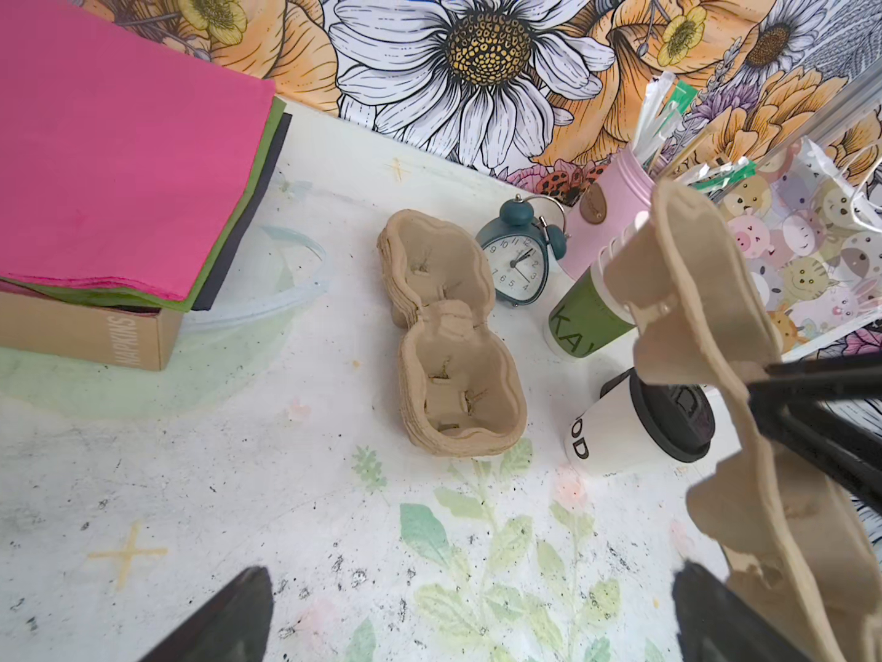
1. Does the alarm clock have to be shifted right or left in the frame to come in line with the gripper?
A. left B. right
A
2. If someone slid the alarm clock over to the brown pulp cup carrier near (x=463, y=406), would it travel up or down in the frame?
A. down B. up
A
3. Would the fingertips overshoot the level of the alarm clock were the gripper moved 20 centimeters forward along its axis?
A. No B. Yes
A
